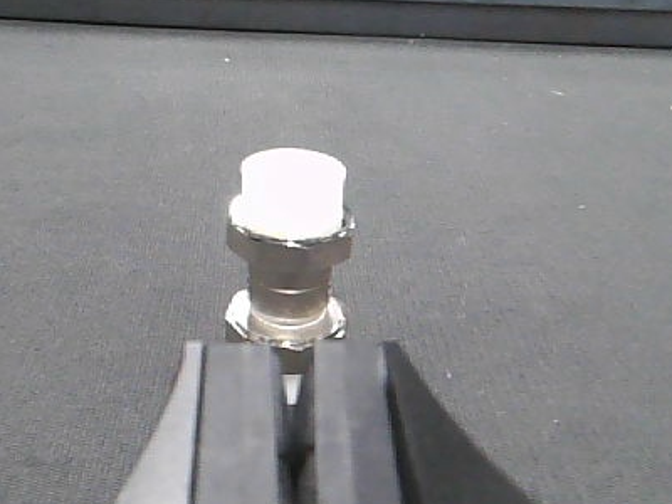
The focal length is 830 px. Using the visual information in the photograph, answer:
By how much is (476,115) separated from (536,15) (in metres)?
0.29

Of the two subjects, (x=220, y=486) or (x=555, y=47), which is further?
(x=555, y=47)

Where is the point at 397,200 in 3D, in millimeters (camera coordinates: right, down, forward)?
(40, -34, 543)

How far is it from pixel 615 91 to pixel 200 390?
2.488 ft

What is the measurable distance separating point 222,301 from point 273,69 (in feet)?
1.32

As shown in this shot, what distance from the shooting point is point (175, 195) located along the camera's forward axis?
52.7cm

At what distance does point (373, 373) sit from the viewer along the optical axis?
0.337 feet

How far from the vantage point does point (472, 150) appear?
63.2cm

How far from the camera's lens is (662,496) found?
329 mm

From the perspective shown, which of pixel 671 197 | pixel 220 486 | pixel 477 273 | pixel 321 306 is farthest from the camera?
pixel 671 197

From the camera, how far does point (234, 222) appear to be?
0.31m

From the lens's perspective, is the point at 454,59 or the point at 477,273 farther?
the point at 454,59

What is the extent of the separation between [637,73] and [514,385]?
1.827 ft

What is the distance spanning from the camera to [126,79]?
723 millimetres

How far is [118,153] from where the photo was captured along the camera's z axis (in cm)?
57.9

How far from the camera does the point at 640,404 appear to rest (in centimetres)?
37.5

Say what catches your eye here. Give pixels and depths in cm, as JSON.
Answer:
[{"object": "similar white-capped metal valve", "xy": [291, 247], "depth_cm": 30.4}]

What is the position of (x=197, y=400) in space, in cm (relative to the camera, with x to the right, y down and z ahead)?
(-1.6, 1.7, 9.7)
